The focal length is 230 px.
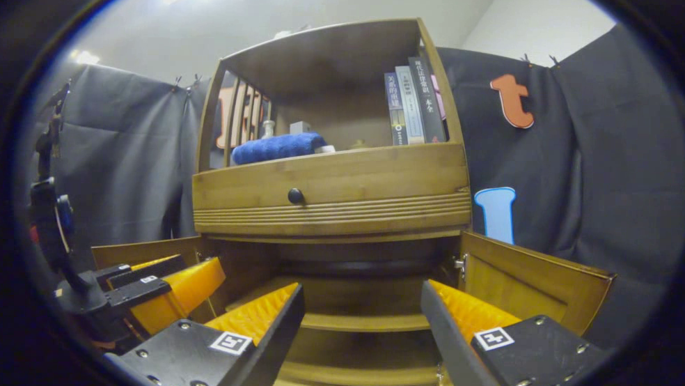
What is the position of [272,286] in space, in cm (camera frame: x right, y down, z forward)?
(-21.0, 30.9, 58.7)

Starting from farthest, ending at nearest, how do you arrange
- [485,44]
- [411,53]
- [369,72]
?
[485,44] > [369,72] > [411,53]

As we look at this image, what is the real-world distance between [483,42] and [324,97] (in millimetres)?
1740

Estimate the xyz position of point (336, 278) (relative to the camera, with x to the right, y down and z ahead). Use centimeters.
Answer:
(-2.2, 30.3, 66.1)

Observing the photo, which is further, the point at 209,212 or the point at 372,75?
the point at 372,75

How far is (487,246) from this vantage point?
234 mm

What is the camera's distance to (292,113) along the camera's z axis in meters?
0.79

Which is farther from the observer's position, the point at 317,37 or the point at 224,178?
the point at 317,37

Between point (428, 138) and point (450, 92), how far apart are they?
0.396 ft

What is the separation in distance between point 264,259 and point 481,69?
123.0cm

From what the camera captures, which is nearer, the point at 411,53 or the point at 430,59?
the point at 430,59

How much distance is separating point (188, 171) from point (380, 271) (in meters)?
0.95

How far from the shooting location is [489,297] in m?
0.22

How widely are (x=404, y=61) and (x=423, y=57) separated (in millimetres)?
122

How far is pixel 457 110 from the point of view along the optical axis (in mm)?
753

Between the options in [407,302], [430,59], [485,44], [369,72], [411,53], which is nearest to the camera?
[430,59]

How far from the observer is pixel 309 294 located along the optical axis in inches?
21.44

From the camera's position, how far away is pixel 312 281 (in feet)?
2.08

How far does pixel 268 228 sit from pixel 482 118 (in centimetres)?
86.9

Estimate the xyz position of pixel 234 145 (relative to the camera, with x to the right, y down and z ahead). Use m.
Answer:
(-0.327, -0.162, 0.608)

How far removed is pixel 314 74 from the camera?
2.122 ft

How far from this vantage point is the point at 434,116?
0.42 meters

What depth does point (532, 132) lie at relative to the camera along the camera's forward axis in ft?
2.17
